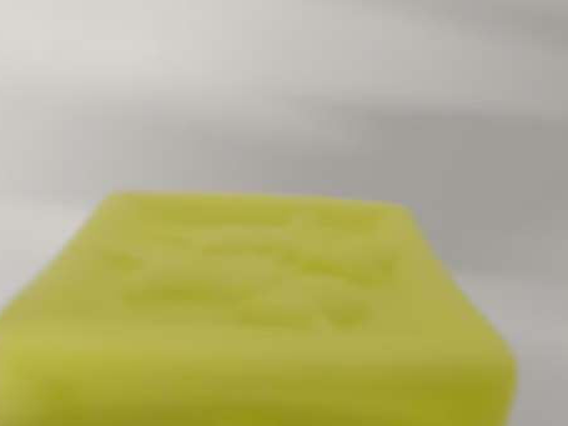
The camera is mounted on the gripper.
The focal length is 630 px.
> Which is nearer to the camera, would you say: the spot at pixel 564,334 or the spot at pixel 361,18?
The spot at pixel 361,18
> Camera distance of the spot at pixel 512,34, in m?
Approximately 0.205 m
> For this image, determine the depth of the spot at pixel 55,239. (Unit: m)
Approximately 0.221 m
